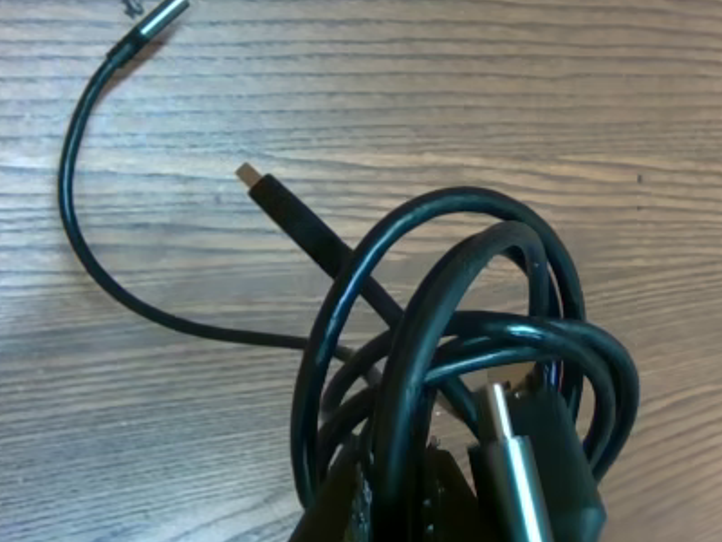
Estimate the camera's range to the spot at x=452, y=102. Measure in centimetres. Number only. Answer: 31.6
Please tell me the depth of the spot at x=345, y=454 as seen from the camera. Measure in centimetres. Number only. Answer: 9.0
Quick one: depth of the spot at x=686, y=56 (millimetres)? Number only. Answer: 385
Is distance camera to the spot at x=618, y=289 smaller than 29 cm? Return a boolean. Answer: False
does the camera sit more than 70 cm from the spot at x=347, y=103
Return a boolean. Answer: False
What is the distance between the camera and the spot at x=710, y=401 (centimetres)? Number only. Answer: 41.6
